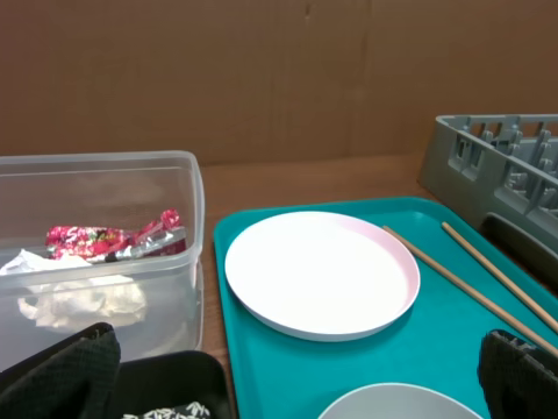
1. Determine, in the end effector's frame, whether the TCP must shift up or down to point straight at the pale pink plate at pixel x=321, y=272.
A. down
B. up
A.
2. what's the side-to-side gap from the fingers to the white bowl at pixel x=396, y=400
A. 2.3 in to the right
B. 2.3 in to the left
A.
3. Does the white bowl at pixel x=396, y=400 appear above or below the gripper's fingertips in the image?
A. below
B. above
A.
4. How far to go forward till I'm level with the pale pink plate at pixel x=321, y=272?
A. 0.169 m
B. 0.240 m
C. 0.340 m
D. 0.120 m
B.
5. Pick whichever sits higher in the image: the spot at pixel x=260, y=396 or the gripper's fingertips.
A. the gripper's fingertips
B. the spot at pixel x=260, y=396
A.
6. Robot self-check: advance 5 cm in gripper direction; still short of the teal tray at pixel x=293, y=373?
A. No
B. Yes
B.
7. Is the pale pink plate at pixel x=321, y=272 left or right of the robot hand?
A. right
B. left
A.
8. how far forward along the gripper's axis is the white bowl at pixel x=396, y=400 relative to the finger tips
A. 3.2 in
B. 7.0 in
A.
